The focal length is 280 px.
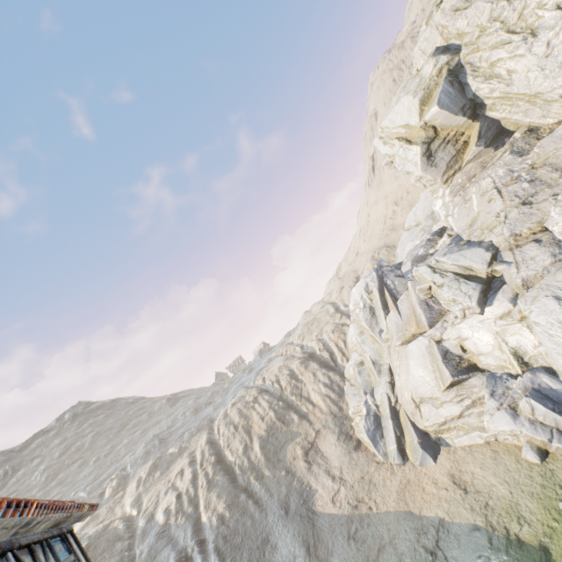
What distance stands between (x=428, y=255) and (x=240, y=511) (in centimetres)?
2677

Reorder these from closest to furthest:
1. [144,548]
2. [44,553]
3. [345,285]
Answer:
[44,553] < [144,548] < [345,285]

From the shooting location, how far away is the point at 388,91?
227 ft

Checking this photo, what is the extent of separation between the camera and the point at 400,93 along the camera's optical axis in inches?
985

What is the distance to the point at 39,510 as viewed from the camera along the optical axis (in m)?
2.95

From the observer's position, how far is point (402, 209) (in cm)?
4941

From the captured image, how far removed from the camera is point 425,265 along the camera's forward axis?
70.8 ft

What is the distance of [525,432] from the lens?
13.8m

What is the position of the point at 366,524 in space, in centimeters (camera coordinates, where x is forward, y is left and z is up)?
(1730, -527, -1500)

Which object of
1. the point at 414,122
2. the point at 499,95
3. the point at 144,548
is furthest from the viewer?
the point at 144,548

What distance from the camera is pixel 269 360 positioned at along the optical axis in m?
55.4

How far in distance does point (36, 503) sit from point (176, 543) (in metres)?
29.9

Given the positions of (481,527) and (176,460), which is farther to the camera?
(176,460)

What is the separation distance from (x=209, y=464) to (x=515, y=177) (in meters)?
38.8

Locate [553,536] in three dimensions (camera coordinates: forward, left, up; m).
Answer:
(10.82, -10.50, -9.86)

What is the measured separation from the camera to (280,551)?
19.3m

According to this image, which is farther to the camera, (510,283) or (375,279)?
(375,279)

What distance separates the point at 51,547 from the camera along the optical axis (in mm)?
3967

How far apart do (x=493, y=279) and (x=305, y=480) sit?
69.2ft

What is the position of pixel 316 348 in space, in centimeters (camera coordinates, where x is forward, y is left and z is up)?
(4000, -506, -956)

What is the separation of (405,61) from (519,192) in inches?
2619

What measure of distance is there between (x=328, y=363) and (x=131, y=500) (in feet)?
100

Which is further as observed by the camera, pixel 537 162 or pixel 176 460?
pixel 176 460
